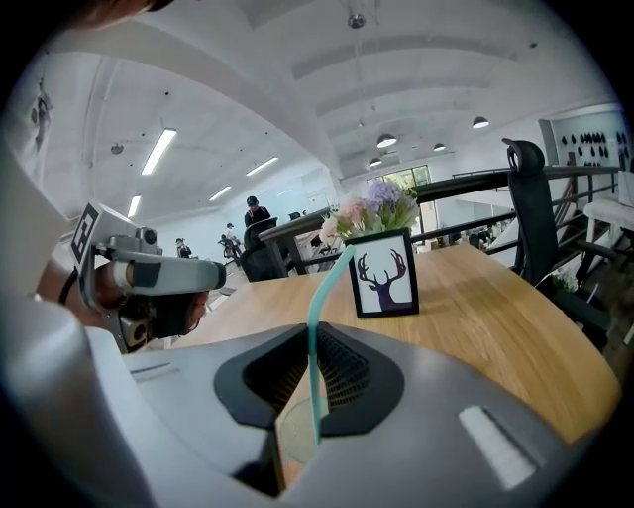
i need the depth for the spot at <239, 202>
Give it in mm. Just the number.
6103
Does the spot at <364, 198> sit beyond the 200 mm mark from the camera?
Yes.
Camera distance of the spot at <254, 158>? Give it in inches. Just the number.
176.2
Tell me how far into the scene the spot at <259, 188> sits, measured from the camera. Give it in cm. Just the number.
569.9
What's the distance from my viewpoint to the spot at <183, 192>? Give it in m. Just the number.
4.411
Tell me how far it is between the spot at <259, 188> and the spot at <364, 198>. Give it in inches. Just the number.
253.5
